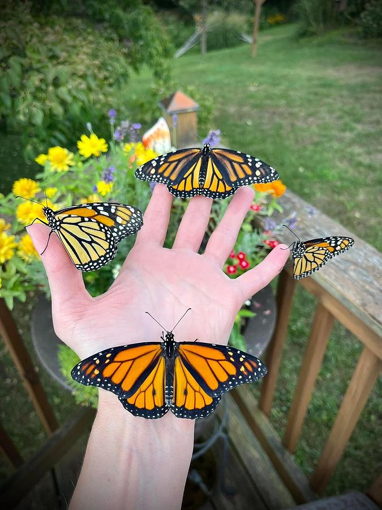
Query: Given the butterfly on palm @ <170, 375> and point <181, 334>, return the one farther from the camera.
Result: I'd go with point <181, 334>.
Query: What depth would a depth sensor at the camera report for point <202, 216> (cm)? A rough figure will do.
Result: Its depth is about 30 cm.
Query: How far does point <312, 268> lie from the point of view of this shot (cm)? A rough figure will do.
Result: About 27 cm.
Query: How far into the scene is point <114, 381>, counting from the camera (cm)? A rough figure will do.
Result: 22 cm.
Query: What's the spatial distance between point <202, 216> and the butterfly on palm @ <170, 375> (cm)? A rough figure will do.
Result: Close to 11 cm.
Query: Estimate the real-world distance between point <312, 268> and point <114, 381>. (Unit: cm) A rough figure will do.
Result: 13 cm or so.
